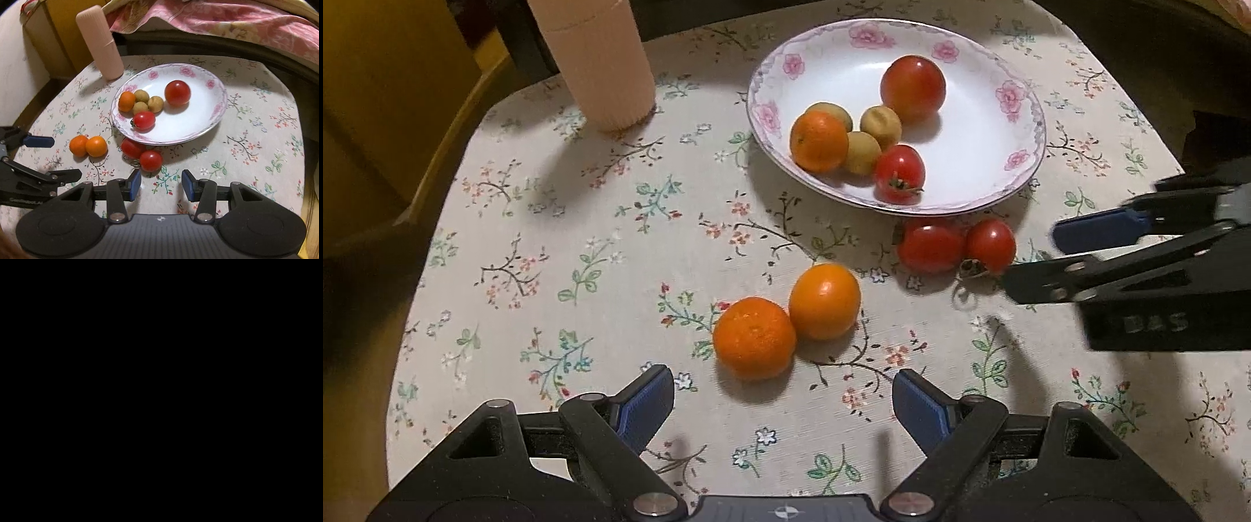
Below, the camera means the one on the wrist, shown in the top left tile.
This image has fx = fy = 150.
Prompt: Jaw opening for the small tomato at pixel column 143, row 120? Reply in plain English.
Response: Looks like 26 millimetres.

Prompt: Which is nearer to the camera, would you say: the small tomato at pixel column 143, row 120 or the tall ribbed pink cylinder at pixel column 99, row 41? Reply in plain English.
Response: The nearer one is the small tomato.

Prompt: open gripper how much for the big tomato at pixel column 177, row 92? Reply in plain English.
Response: Just about 41 millimetres.

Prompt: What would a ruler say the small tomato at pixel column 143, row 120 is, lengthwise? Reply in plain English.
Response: 36 millimetres or so.

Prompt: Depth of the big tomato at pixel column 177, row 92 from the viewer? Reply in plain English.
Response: The camera is 211 millimetres from the big tomato at pixel column 177, row 92.

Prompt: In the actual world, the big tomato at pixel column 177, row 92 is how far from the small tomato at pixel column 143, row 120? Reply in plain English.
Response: Roughly 65 millimetres.

